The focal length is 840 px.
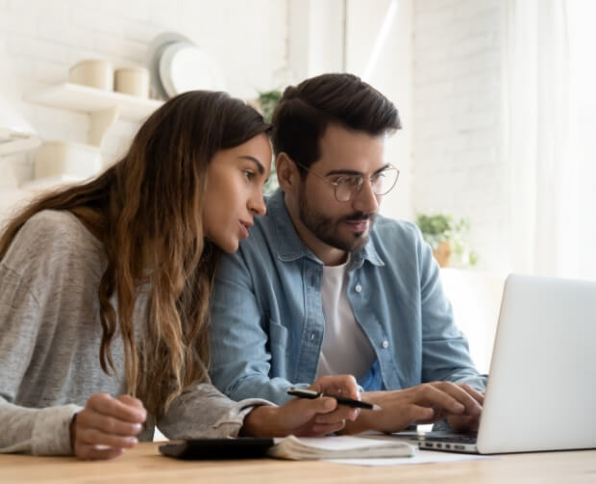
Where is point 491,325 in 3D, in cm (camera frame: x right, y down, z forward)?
(78, 34, 341)

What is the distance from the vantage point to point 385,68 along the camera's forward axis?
458cm

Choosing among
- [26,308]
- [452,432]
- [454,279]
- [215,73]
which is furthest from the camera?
[215,73]

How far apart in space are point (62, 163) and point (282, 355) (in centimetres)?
202

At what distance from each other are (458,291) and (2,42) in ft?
7.04

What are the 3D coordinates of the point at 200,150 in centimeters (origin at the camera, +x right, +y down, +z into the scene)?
(-18, -17, 157)

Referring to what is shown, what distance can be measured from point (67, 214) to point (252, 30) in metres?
3.14

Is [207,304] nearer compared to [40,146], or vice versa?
[207,304]

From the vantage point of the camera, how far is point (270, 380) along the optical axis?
1.52 m

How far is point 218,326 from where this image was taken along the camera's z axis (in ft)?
5.34

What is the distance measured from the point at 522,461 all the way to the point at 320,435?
33 cm

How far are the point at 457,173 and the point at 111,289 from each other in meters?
3.22

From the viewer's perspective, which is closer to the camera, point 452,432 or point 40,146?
point 452,432

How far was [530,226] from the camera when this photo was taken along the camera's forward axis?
3934 mm

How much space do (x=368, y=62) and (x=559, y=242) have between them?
4.79 feet

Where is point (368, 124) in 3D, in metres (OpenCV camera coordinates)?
(0.16, -0.27, 1.90)

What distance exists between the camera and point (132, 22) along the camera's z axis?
3918mm

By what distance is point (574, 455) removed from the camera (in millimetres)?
1215

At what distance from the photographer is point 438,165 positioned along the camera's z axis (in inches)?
176

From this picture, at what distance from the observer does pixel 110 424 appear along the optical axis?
0.99 meters

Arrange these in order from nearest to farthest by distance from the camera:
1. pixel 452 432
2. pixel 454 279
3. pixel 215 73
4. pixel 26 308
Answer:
pixel 26 308, pixel 452 432, pixel 454 279, pixel 215 73

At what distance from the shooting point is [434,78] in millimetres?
4559

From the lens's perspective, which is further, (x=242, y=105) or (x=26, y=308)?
(x=242, y=105)
